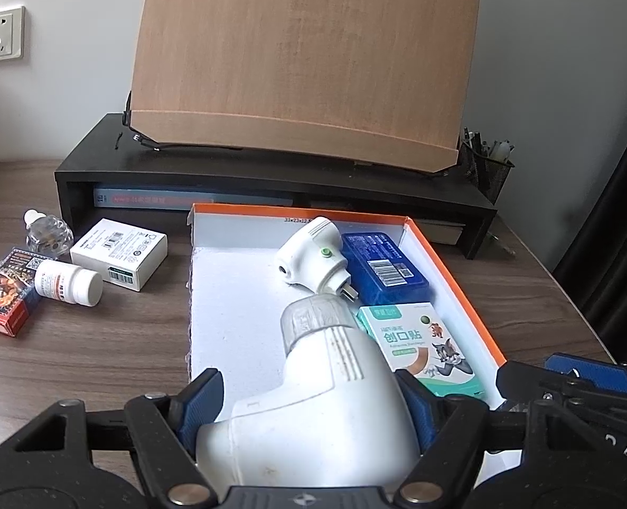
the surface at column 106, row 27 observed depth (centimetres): 42
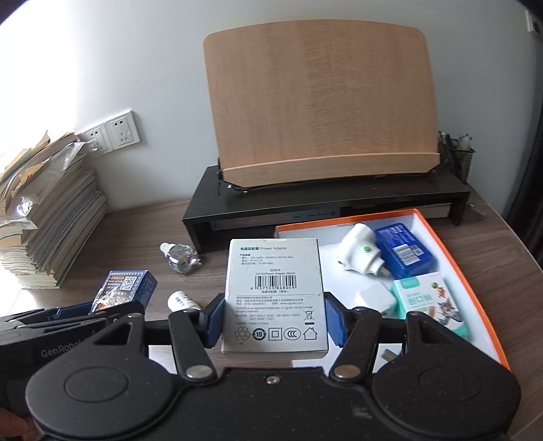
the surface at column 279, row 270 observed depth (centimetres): 14
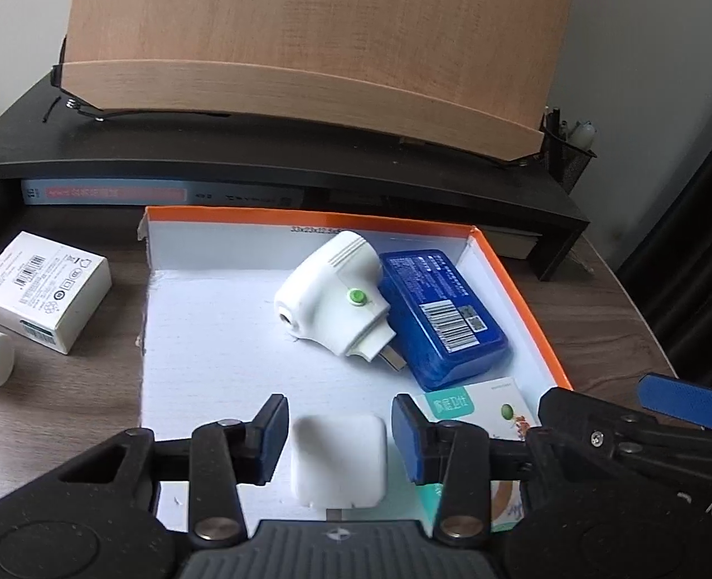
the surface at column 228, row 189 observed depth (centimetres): 30
